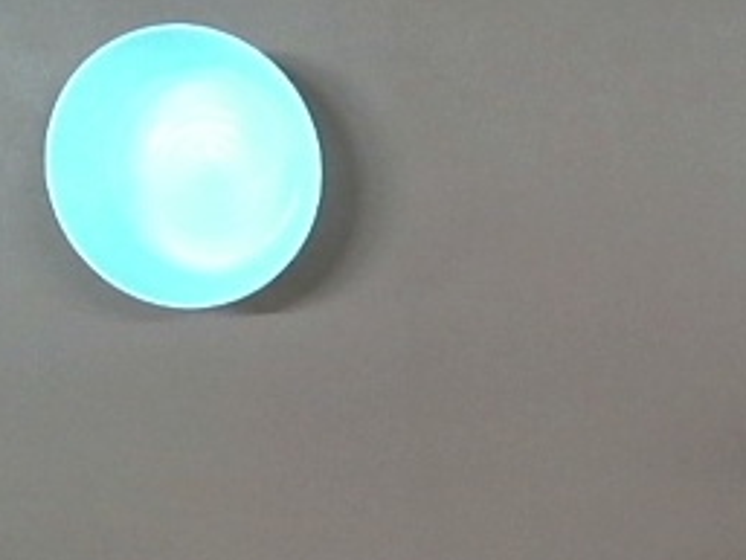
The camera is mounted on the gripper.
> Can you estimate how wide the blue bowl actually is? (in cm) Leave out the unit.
12.3
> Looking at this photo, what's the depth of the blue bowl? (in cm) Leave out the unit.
52.3
